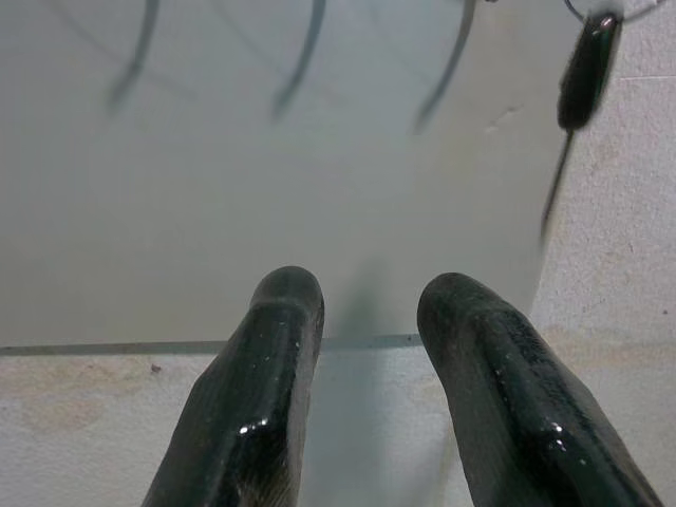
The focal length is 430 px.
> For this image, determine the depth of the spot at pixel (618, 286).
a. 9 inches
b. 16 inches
a.
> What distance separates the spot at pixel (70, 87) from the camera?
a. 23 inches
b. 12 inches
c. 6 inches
c.
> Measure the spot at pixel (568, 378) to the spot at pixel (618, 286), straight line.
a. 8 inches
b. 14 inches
a.
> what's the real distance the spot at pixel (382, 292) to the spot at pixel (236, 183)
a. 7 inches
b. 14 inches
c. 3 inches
c.
